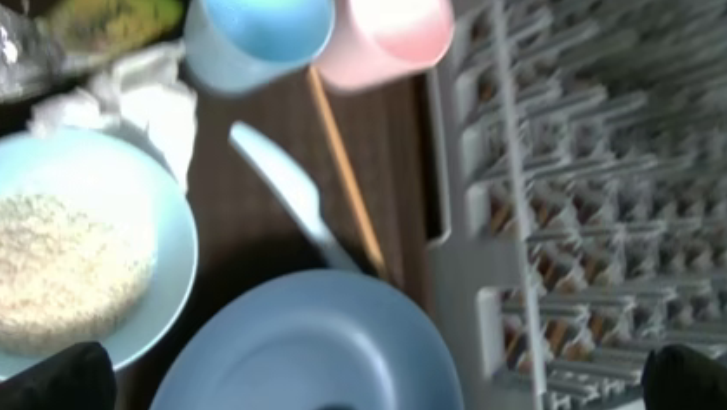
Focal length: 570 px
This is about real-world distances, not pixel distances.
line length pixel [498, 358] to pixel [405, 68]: 19.9 centimetres
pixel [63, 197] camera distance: 29.7 centimetres
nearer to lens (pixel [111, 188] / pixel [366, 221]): Pixel [111, 188]
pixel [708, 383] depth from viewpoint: 8.0 centimetres
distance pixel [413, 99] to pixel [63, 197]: 25.1 centimetres
